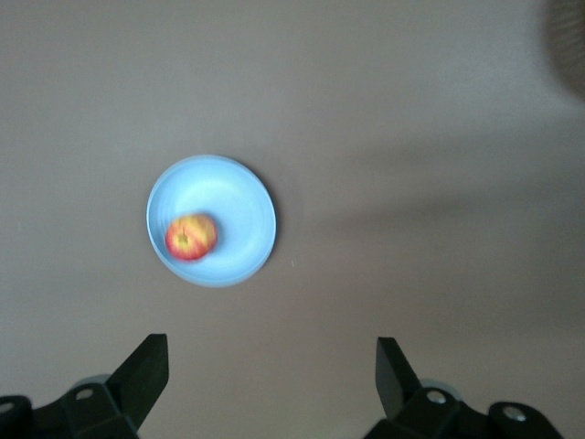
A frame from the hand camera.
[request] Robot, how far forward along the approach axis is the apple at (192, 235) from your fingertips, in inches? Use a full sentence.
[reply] To be level with the apple at (192, 235), the gripper must still advance 13.5 inches.
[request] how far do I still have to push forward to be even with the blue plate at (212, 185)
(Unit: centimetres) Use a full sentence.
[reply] Along the gripper's pointing direction, the blue plate at (212, 185) lies ahead of the fingertips by 39.0 centimetres.
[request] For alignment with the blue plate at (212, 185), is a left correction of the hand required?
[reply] Yes.
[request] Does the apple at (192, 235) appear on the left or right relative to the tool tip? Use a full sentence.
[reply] Compared with the jaws, the apple at (192, 235) is off to the left.
